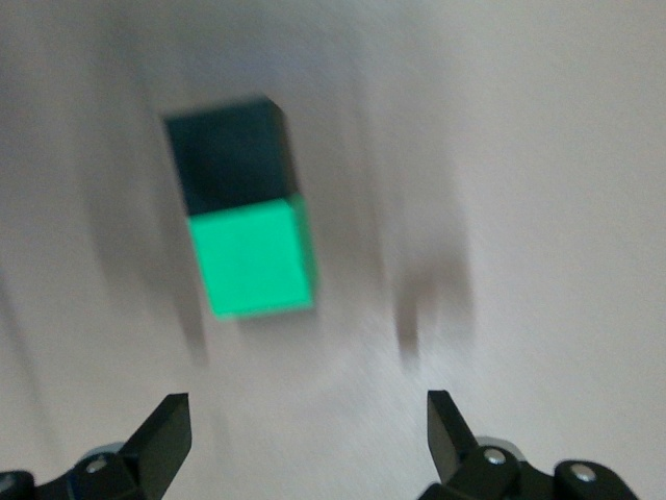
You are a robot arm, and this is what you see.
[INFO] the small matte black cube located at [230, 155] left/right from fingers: Left by 2 centimetres
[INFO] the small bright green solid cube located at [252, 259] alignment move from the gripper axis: Left by 2 centimetres / up by 6 centimetres
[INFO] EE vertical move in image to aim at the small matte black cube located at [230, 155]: Up
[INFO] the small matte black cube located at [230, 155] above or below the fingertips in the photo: Above
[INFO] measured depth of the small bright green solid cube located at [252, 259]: 13 centimetres
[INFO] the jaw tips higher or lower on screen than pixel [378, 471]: Higher
